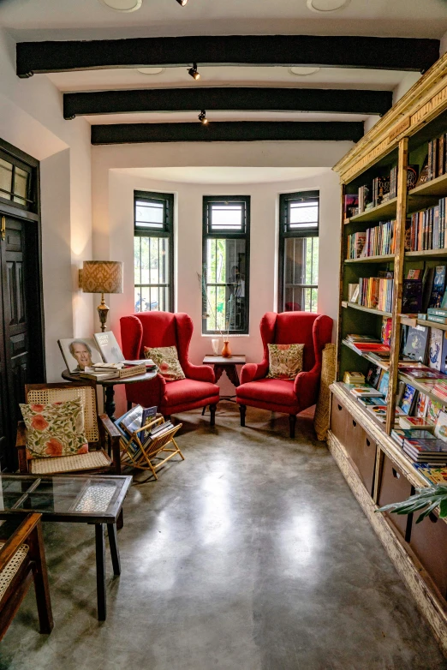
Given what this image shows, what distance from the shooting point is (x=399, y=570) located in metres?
2.53

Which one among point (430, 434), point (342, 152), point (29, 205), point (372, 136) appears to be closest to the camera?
point (430, 434)

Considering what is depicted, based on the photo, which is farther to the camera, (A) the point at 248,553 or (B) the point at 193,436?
(B) the point at 193,436

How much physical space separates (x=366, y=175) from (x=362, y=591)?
3.24 metres

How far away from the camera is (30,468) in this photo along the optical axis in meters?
2.95

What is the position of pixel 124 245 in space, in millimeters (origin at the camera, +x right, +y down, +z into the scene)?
(-1148, -1039, 5336)

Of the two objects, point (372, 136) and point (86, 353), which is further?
point (86, 353)

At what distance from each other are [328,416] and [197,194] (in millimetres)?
3199

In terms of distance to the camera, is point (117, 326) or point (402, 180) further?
point (117, 326)

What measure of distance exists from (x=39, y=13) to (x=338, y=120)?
2887 mm

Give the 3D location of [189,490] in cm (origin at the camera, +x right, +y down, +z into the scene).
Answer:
(-26, 120, 354)

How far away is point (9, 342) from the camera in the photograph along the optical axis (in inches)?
143

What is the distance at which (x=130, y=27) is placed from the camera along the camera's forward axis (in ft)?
9.39

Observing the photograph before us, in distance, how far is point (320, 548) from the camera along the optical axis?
9.07ft

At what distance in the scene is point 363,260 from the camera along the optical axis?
3791 millimetres

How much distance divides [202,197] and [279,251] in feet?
3.98

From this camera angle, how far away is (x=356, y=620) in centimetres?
217

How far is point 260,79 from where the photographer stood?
12.0 feet

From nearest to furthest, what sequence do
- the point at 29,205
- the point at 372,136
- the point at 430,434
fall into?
the point at 430,434
the point at 372,136
the point at 29,205

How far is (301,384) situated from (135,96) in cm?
305

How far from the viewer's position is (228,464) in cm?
404

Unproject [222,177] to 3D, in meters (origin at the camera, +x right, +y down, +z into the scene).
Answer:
(-0.02, -1.86, 5.43)

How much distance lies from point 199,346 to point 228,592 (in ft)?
12.6
